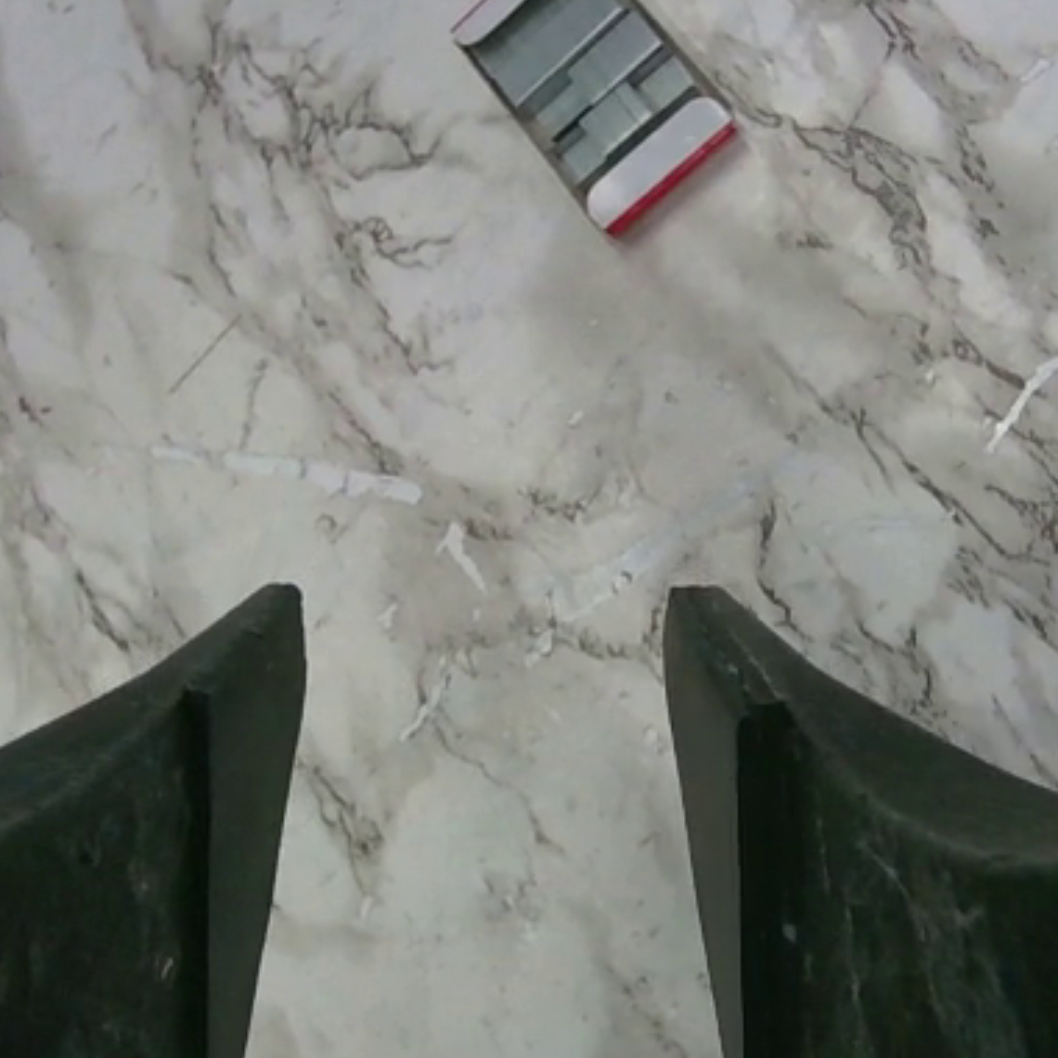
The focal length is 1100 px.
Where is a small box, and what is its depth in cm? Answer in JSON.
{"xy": [588, 73], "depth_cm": 26.7}
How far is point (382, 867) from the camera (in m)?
0.273
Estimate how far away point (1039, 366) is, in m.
0.223
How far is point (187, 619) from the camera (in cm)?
30.5
